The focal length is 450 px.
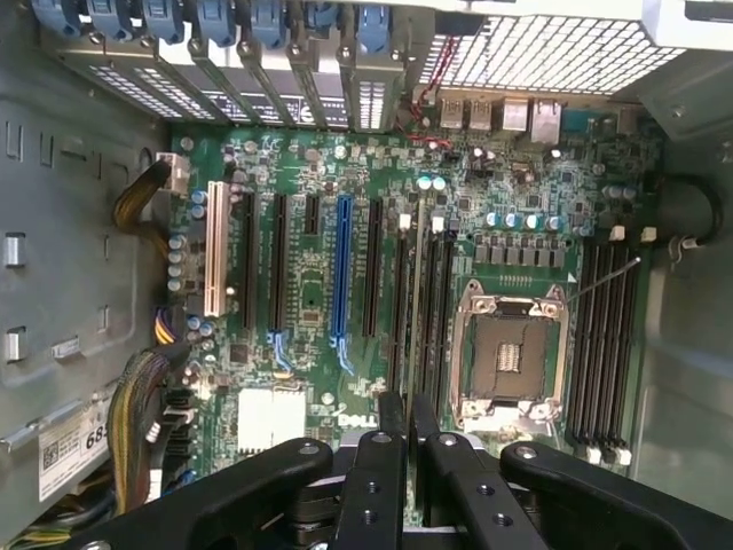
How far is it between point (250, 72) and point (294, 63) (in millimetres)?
28

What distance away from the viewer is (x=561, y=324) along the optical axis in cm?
30.2

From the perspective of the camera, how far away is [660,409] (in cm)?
29.1

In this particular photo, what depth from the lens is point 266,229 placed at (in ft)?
0.964

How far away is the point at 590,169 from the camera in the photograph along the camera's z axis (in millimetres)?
294

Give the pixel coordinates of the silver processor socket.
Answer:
(504, 354)

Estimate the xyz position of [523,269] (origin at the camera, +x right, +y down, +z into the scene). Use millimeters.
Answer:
(105, -7, 299)

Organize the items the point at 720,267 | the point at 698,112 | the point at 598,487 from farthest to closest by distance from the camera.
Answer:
the point at 720,267 > the point at 698,112 > the point at 598,487

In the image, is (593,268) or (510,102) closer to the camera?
(510,102)

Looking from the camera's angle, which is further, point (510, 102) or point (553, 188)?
point (553, 188)

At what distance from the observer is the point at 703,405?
0.258 metres

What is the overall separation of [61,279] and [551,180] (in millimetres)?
284

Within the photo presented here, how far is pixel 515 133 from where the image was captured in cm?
27.2

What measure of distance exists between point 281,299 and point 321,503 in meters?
0.200

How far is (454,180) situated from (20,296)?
23.8cm

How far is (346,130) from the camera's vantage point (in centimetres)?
28.8

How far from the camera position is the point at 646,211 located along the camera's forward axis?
29.6 cm

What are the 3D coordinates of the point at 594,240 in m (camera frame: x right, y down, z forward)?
(0.152, -0.027, 0.296)

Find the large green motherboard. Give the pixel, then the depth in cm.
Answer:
[310,299], 29.9 cm
